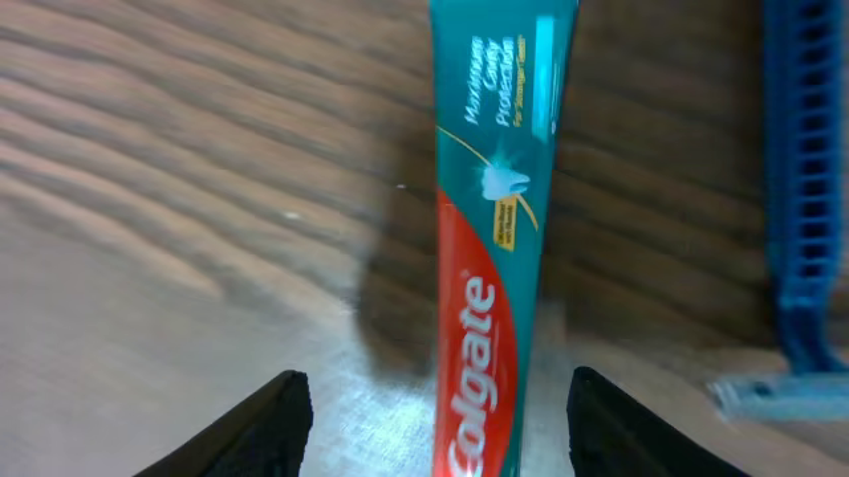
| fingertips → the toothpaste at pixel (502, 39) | 7.9 cm |
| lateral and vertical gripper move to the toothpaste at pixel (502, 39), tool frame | right 1.7 cm, then up 7.0 cm |
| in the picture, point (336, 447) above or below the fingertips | below |
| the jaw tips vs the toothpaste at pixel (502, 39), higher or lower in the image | lower |
